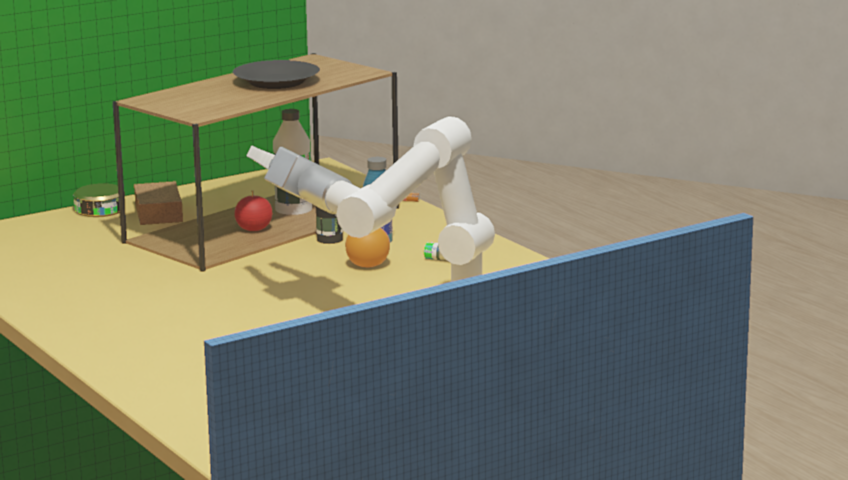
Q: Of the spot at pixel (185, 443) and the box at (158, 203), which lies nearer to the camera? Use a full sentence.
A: Of the spot at pixel (185, 443) and the box at (158, 203), the lower depth value goes to the spot at pixel (185, 443).
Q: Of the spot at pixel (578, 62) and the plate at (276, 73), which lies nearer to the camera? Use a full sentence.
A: Of the spot at pixel (578, 62) and the plate at (276, 73), the lower depth value goes to the plate at (276, 73).
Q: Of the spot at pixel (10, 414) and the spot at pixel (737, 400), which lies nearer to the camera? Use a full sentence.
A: Of the spot at pixel (10, 414) and the spot at pixel (737, 400), the lower depth value goes to the spot at pixel (737, 400).
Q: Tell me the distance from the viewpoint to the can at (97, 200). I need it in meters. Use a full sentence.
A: The estimated depth of the can at (97, 200) from the camera is 3.38 metres.
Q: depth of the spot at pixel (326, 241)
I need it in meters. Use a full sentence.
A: From where the picture was taken, the spot at pixel (326, 241) is about 3.25 metres away.
